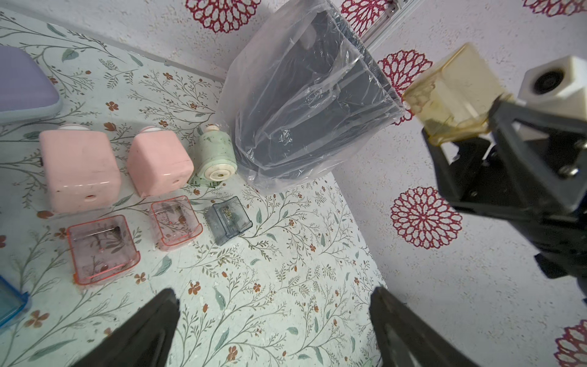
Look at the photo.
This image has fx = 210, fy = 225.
distance from camera to the spot at pixel (428,185)? Answer in a sentence. Answer: The range from the camera to the spot at pixel (428,185) is 0.593 meters.
What's nearer the camera in this picture, the spot at pixel (298,306) or the spot at pixel (435,149)? Answer in a sentence. Answer: From the camera's viewpoint, the closer of the spot at pixel (298,306) and the spot at pixel (435,149) is the spot at pixel (435,149).
the depth at the spot at pixel (398,246)? Answer in a sentence. Answer: The spot at pixel (398,246) sits 0.654 meters from the camera.
What's the z-distance of the spot at pixel (122,107) from the camera? Answer in a sentence. Answer: The picture puts the spot at pixel (122,107) at a depth of 0.329 meters.
